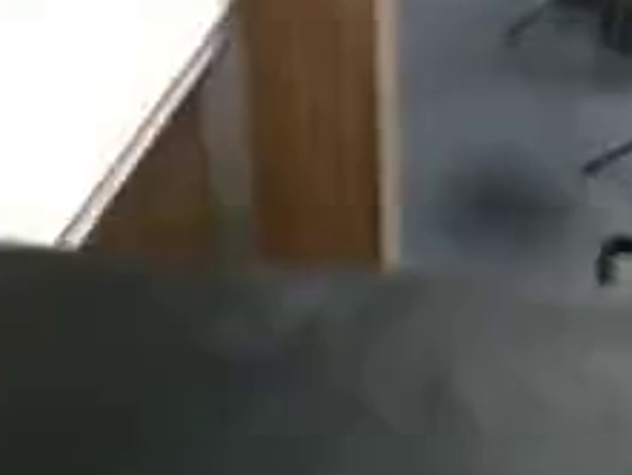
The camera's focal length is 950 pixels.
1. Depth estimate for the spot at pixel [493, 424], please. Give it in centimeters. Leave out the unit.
34.1
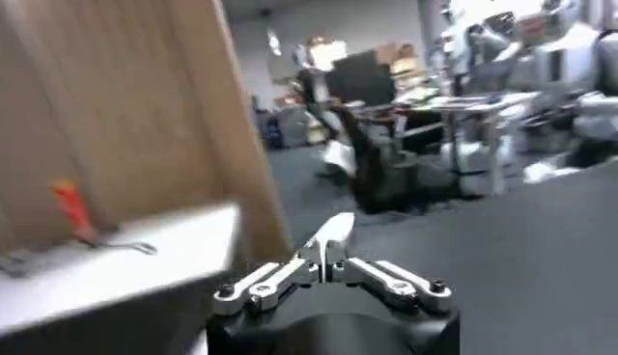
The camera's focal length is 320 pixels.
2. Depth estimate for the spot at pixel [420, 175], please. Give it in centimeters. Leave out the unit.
174.7
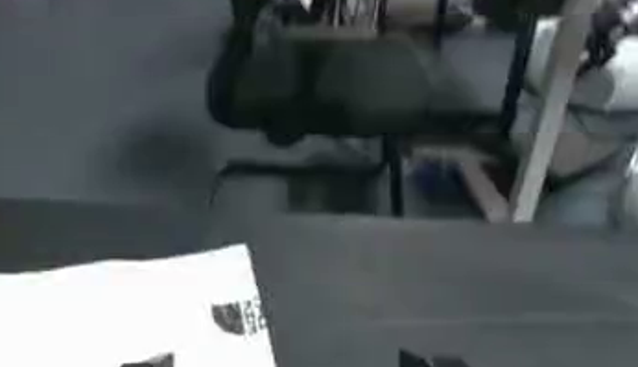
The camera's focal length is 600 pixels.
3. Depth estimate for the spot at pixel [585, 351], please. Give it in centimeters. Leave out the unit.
30.8
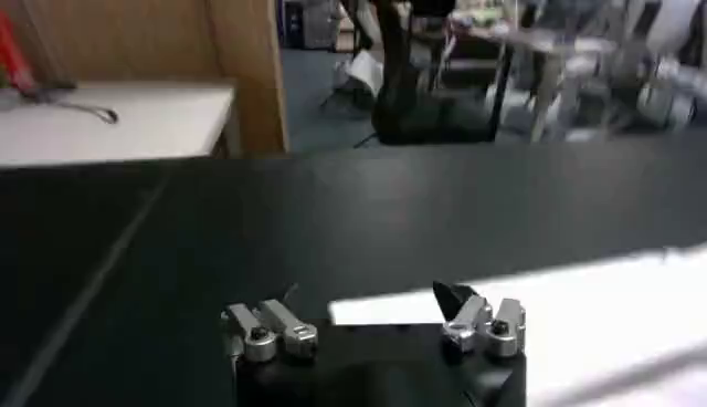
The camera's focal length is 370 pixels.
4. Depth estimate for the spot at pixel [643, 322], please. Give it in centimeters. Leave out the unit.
31.3
